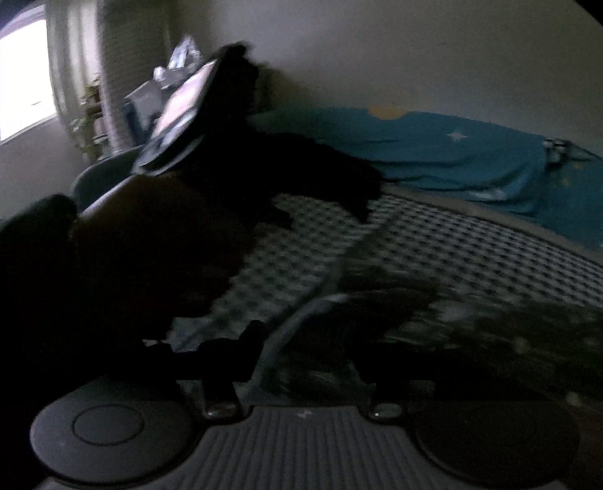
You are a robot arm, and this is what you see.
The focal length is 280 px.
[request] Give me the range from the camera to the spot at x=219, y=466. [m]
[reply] 0.039 m
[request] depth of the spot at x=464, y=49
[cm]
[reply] 38.0 cm
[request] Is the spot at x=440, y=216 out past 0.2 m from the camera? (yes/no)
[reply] yes
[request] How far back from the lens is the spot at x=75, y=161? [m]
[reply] 1.160 m
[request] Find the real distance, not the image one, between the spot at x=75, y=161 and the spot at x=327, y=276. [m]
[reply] 1.728 m
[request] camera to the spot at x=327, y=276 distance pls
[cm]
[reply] 29.4 cm
